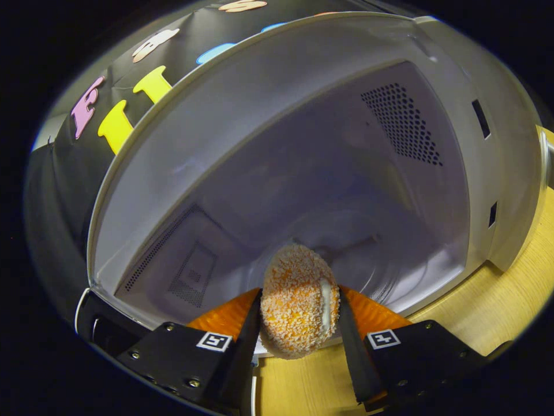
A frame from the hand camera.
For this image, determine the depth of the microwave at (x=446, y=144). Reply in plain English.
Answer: The estimated depth of the microwave at (x=446, y=144) from the camera is 5.7 cm.
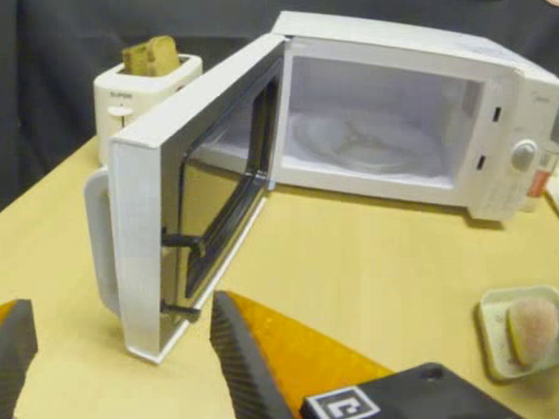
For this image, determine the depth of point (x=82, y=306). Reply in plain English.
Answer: The estimated depth of point (x=82, y=306) from the camera is 39.9 cm.
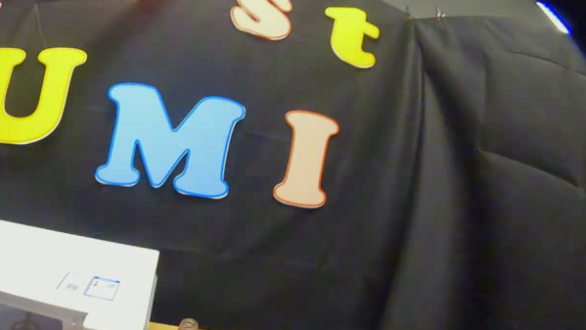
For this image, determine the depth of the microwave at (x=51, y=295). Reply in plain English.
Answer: The estimated depth of the microwave at (x=51, y=295) from the camera is 28.6 cm.
